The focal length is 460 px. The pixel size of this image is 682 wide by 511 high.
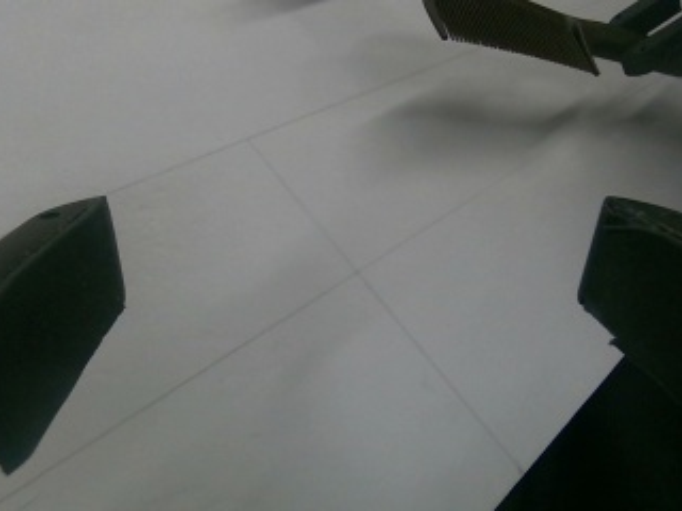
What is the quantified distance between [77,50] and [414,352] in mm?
236

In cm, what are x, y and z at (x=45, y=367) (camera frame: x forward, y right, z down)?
(6.5, -4.3, 1.6)

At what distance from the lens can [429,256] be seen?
23.3 centimetres

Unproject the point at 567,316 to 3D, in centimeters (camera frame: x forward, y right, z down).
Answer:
(23.7, 11.4, 3.1)

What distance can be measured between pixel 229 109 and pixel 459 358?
17.4 cm

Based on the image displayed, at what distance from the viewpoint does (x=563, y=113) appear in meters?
0.327

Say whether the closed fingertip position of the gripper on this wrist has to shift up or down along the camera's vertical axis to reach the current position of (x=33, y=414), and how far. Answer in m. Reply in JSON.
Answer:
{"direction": "down", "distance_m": 0.027}

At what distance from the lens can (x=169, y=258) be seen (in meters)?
0.196

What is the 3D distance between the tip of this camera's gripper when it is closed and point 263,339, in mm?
96

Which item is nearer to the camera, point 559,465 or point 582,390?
point 559,465

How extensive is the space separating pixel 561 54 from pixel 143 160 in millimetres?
230

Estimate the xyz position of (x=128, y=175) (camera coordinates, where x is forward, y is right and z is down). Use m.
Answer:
(0.212, -0.099, -0.037)

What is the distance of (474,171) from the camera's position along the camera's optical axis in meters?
0.274

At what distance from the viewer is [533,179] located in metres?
0.283

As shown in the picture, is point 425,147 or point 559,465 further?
point 425,147

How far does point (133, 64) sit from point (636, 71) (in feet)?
0.977

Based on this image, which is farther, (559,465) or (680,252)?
(559,465)

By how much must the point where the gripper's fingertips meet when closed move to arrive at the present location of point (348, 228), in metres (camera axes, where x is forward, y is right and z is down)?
(0.121, 0.003, -0.009)

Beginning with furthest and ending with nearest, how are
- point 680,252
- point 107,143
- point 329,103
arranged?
point 329,103, point 107,143, point 680,252

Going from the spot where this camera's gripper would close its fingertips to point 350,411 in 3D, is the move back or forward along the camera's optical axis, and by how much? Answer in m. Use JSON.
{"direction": "forward", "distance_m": 0.076}

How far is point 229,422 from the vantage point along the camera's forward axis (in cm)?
17.0

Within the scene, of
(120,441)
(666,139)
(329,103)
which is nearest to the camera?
(120,441)

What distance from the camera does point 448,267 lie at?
0.233 metres

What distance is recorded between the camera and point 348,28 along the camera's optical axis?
1.028 feet

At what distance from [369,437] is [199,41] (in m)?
0.238

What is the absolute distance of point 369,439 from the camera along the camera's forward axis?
0.592ft

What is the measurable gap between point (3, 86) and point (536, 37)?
0.275 metres
